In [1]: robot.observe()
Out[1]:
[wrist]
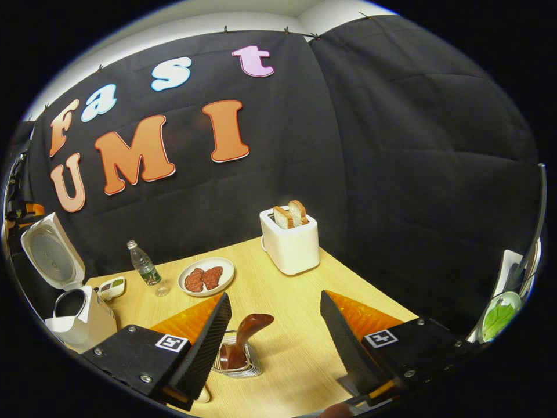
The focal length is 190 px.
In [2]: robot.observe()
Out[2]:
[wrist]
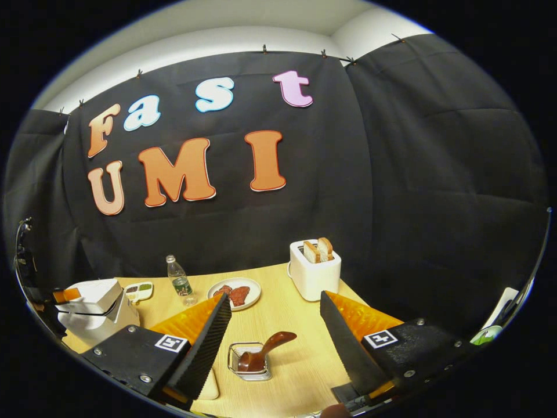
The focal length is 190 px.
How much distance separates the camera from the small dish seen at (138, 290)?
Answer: 57.8 cm.
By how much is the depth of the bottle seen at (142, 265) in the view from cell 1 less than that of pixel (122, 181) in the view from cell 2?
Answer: 25.8 cm.
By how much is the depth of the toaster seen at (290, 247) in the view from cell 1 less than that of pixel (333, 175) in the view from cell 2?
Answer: 40.8 cm.
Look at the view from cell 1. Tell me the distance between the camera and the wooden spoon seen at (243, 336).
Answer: 17.3 cm.
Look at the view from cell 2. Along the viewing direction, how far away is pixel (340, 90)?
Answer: 77.4 cm.
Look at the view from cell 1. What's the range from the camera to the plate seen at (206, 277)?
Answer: 51.7 cm.
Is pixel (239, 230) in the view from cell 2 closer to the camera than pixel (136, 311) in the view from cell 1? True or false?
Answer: False.
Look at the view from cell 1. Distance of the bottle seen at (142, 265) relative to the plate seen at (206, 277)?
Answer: 20.8 cm.
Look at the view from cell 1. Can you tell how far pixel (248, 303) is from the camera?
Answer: 40.6 cm.
